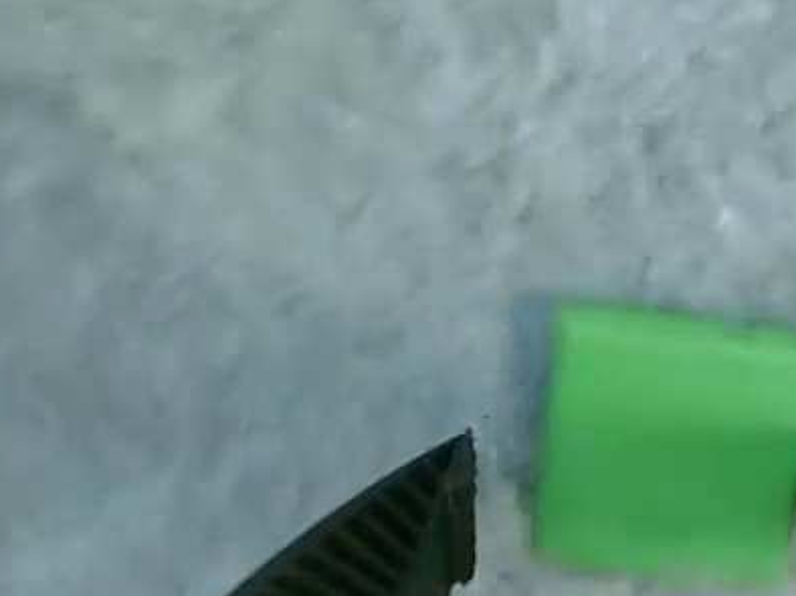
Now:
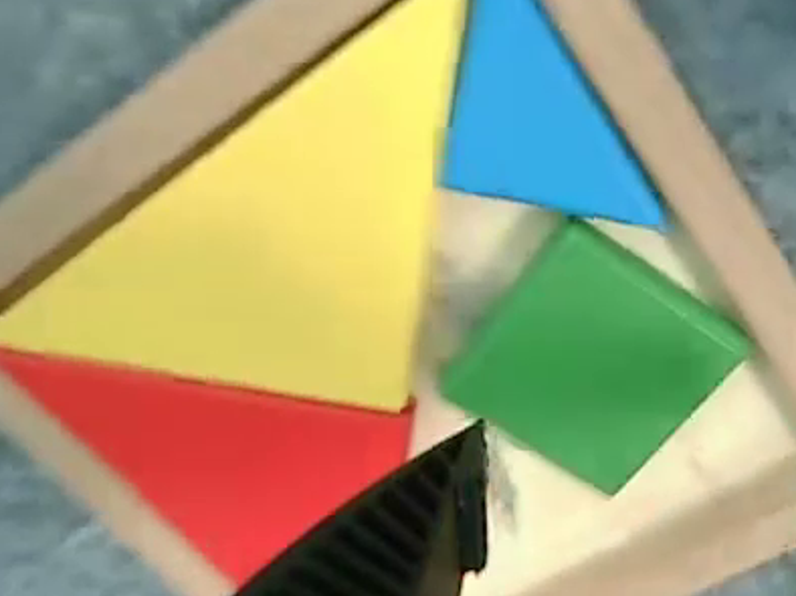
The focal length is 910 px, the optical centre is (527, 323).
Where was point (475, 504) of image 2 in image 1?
on the gripper
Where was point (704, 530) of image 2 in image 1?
out of view
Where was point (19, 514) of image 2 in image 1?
out of view
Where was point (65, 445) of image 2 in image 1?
out of view
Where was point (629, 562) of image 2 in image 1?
out of view
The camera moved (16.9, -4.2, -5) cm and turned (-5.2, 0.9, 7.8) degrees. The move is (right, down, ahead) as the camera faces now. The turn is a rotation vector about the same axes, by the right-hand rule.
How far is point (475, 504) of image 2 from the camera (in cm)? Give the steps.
Match in image 1: it moves with the camera, so can't triangulate
Depth by eye ≈ 12.2 cm
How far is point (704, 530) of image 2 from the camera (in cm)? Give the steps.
Match in image 1: out of view, so can't triangulate
Depth by eye ≈ 16.1 cm
